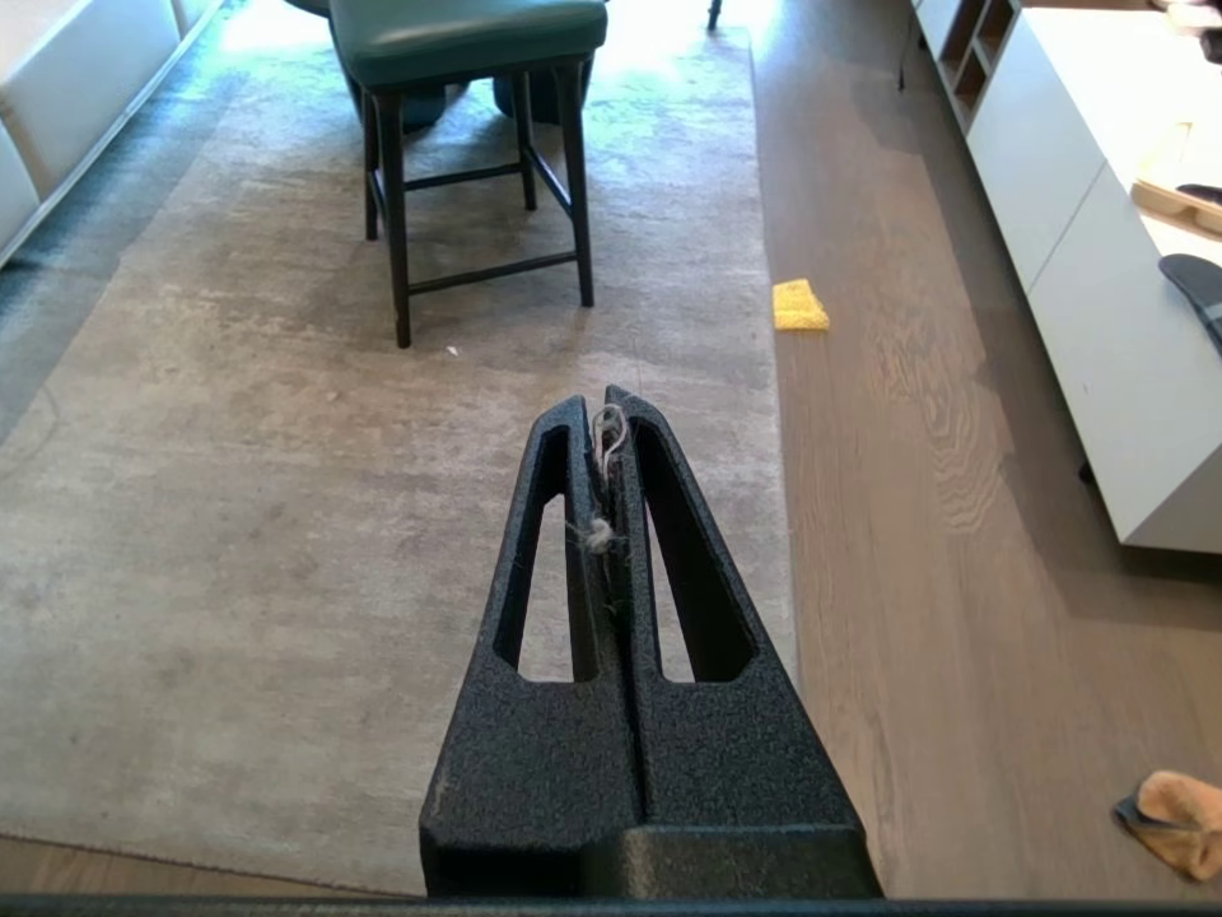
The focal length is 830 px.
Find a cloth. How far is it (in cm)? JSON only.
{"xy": [1186, 823], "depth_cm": 105.1}
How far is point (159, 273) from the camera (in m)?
1.862
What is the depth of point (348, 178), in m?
2.085
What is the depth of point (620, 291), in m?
1.797
